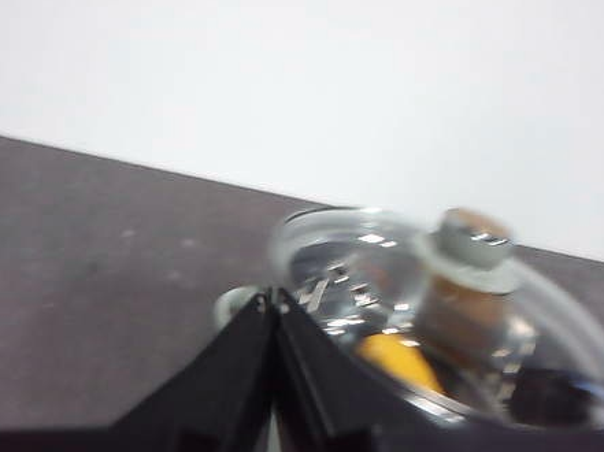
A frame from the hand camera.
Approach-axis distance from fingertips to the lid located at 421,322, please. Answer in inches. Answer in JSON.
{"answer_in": 12.2}
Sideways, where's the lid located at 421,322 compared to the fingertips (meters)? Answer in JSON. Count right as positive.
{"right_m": 0.119}
